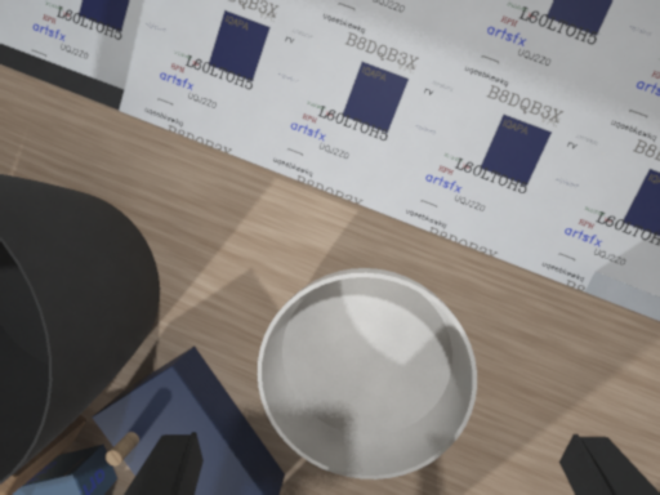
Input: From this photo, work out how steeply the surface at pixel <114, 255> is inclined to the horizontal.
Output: 82°.
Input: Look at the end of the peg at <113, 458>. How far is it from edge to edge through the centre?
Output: 9 millimeters.
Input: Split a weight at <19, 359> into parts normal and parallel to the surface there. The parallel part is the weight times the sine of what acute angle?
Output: 78°.
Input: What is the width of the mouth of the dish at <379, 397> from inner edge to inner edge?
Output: 109 millimeters.
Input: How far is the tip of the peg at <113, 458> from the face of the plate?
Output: 17 millimeters.
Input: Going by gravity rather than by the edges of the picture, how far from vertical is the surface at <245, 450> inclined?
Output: 0°.
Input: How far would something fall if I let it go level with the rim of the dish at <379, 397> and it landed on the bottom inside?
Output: 29 millimeters.
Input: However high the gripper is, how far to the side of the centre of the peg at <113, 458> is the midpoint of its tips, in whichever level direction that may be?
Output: 161 millimeters.
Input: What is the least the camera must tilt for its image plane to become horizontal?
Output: 11°.
